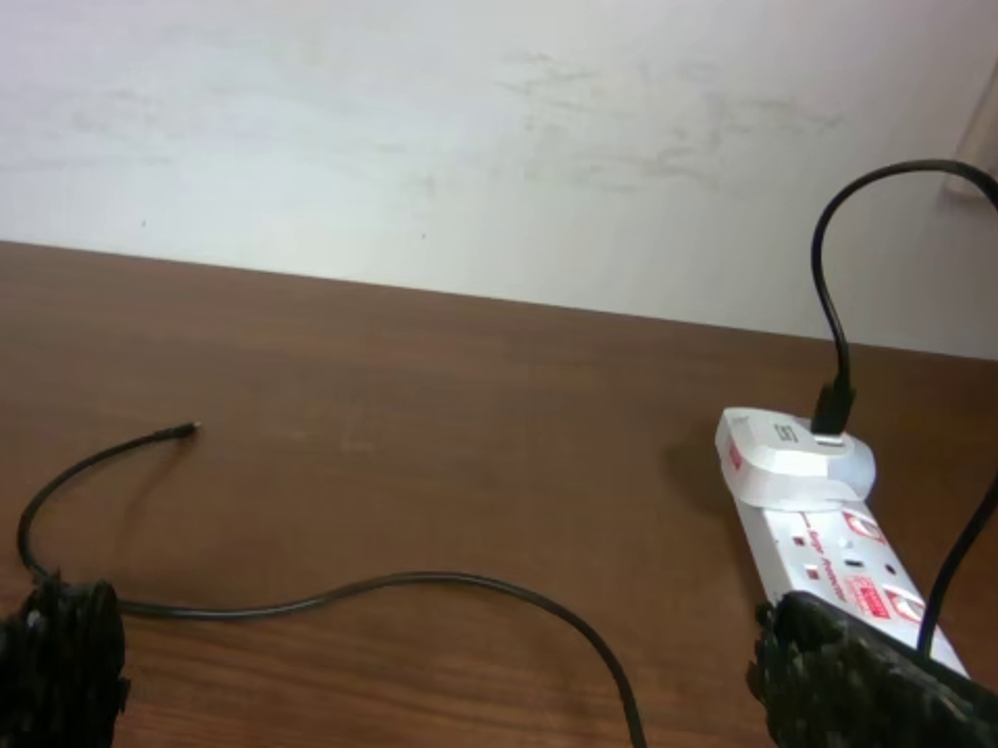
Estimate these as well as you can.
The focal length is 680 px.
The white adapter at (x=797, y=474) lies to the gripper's right.
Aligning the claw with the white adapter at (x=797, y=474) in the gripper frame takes 6.8 inches right and 4.6 inches down.
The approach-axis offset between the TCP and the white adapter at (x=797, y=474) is 8.5 inches.
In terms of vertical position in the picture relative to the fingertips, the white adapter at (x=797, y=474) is further up.
